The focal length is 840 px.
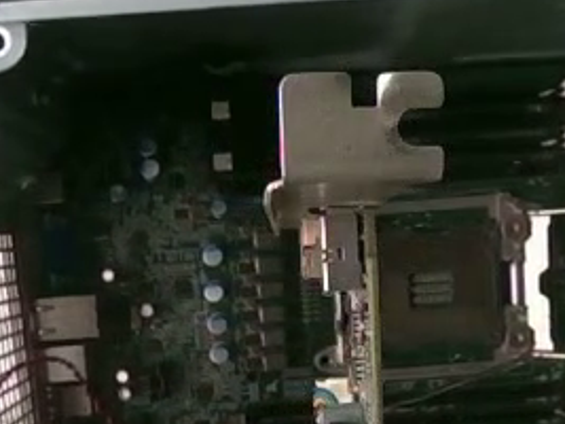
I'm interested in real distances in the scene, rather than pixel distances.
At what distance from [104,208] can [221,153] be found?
57 millimetres

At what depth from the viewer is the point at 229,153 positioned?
1.125 ft

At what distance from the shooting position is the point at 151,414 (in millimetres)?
354

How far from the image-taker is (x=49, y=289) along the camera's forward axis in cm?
34.7

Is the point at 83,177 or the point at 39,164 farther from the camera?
the point at 83,177

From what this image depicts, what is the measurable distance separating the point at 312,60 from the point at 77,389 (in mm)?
164

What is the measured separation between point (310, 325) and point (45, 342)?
10.9 centimetres

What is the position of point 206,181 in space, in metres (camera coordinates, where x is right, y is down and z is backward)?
(-0.032, -0.012, -0.357)

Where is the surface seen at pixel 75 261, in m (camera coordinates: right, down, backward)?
(-0.088, 0.022, -0.355)

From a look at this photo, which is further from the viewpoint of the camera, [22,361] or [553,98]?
[553,98]

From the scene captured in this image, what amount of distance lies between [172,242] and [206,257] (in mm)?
18

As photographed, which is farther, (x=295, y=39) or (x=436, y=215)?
(x=436, y=215)

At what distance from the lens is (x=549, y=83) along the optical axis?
0.353 meters

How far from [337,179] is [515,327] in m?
0.238

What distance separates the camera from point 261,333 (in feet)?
1.154

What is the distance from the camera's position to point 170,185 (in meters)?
0.358

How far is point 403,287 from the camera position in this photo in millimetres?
355

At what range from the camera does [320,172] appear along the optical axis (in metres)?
0.138

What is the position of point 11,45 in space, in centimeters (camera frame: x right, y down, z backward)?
(-6.6, -4.0, -21.1)

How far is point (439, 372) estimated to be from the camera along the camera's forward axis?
35.3cm
